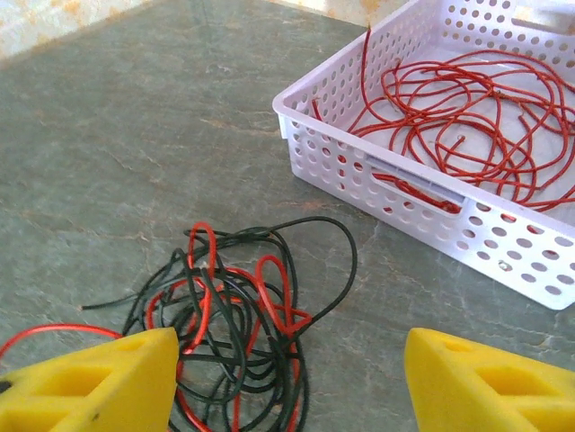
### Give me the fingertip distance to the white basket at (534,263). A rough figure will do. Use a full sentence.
The distance separating the white basket at (534,263) from the fingertips is 20 cm.

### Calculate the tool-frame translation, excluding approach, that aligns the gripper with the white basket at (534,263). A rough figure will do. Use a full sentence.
The alignment correction needed for the white basket at (534,263) in the gripper's own frame is 15 cm to the right and 5 cm down.

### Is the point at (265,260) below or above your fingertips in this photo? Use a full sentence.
The point at (265,260) appears above the fingertips in the photo.

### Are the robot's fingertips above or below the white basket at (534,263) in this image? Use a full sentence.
The robot's fingertips appear below the white basket at (534,263) in the image.

